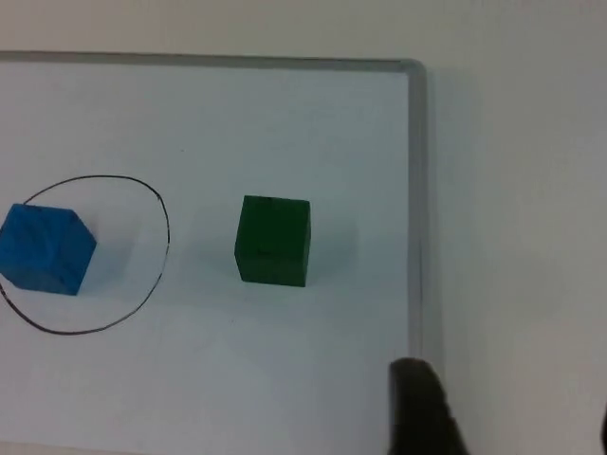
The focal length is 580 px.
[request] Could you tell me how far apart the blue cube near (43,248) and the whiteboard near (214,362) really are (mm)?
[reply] ~146mm.
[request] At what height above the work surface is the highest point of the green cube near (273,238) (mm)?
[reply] ~57mm.
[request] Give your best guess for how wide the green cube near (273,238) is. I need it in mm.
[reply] ~51mm.
